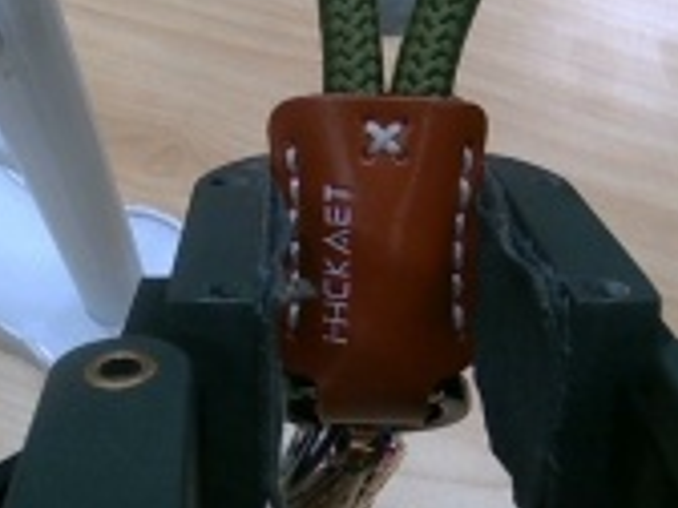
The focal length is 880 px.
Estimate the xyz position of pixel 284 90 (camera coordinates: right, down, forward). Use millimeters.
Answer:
(-20, -59, 313)

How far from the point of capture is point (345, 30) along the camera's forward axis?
92mm

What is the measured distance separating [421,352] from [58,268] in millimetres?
197

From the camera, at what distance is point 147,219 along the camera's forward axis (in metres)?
0.273

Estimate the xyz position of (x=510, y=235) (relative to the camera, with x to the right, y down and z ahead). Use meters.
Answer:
(0.017, -0.002, 0.087)

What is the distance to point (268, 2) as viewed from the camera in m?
0.333

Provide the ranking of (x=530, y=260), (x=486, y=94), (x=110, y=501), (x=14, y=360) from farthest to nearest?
1. (x=486, y=94)
2. (x=14, y=360)
3. (x=530, y=260)
4. (x=110, y=501)

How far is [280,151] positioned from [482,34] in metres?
0.253

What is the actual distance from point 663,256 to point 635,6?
109 millimetres

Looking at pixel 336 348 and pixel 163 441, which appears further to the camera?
pixel 336 348

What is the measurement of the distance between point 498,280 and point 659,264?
0.707 ft

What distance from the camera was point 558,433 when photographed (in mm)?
78

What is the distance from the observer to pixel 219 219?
87 millimetres

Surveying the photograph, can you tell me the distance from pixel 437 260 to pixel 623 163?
0.232 m

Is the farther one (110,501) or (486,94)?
(486,94)

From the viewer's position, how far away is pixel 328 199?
0.290ft

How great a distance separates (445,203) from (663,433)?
0.030 meters

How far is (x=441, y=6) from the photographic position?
3.59 inches

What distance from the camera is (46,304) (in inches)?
10.12

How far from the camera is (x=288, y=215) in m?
0.091

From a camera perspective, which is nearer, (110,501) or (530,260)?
(110,501)

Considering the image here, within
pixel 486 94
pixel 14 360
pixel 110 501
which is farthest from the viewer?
pixel 486 94

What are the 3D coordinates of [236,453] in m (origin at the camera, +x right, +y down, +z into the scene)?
(-0.009, 0.017, 0.078)
